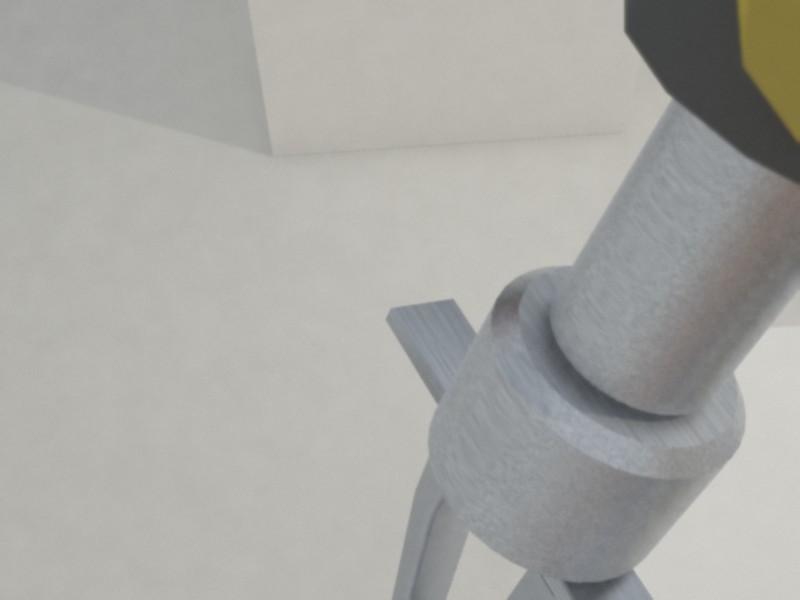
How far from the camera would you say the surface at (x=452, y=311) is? I'd estimate 0.33 m.
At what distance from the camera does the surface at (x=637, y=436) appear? I'd say 0.24 m.
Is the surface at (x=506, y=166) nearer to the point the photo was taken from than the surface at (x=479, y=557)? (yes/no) No.
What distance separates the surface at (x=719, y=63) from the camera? Around 0.18 m.
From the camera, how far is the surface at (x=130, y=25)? 2.03 m from the camera.
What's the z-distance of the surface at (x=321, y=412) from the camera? It's roughly 1.64 m from the lens.
